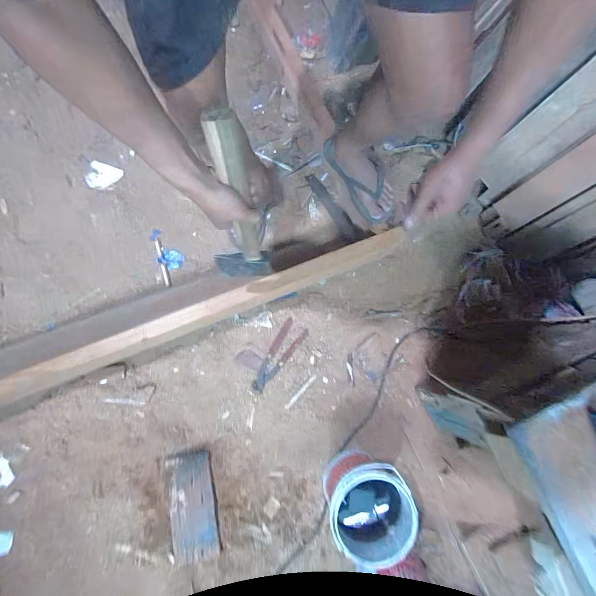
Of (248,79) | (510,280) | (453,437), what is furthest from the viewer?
(248,79)

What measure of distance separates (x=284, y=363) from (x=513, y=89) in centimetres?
76.4

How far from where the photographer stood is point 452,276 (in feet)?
3.346

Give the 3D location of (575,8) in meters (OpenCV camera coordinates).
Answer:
(0.262, -0.273, 0.304)

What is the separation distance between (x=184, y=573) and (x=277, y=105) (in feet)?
4.664

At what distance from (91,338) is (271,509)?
691 mm

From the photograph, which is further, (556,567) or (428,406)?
(428,406)

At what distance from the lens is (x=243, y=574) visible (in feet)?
2.746

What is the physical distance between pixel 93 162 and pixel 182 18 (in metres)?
0.813

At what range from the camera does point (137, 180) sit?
1.074m

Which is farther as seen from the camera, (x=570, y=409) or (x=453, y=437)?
(x=453, y=437)

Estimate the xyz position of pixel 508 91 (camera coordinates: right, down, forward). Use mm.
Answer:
(248, -243, 381)

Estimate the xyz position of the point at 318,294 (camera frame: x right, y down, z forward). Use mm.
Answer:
(62, -12, 986)

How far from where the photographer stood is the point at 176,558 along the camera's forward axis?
831mm

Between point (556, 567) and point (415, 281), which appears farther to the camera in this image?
point (415, 281)

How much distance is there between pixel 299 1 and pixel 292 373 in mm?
1417

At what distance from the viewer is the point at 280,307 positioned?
38.41 inches

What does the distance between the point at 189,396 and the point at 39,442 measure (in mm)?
411

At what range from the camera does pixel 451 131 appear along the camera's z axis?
3.427 ft

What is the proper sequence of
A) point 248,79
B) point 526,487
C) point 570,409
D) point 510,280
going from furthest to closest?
point 248,79
point 510,280
point 526,487
point 570,409

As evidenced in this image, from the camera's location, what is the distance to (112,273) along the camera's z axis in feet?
3.241

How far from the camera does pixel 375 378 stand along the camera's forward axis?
934 millimetres

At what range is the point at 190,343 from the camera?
94.2 centimetres
